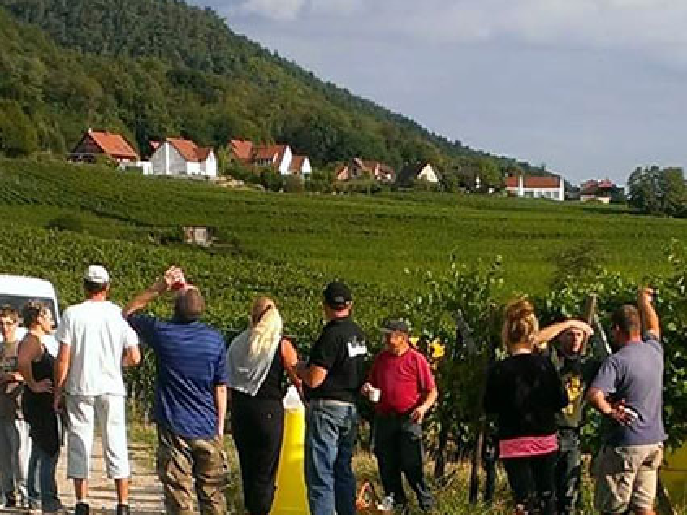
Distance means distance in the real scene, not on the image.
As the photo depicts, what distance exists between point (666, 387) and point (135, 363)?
3.80m

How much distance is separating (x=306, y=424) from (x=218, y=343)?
4.17 ft

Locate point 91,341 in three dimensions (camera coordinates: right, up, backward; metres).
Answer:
(-1.81, -0.61, -9.15)

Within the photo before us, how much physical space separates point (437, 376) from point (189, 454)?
3.27 metres

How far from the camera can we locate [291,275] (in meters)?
52.5

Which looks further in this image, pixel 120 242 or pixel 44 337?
pixel 120 242

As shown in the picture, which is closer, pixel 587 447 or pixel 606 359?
pixel 606 359

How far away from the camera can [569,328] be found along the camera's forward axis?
8.83 metres

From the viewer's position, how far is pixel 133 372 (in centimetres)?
2193

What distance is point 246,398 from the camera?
350 inches

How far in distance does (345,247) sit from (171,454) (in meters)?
62.3

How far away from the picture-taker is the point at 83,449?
9.28 meters

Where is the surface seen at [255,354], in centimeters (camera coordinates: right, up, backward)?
(-60, -67, -881)

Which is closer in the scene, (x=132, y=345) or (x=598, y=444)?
(x=132, y=345)

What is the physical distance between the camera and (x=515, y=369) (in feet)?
27.0

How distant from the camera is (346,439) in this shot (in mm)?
8906

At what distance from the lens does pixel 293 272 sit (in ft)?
179

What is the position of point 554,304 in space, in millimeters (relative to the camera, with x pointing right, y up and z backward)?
(2025, -453, -12544)

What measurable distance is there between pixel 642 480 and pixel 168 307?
2077 centimetres

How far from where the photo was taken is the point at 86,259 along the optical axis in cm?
5434

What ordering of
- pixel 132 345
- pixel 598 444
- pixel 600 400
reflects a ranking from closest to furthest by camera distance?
pixel 600 400
pixel 132 345
pixel 598 444

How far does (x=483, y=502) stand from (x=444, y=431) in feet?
6.06

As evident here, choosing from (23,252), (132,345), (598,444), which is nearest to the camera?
(132,345)
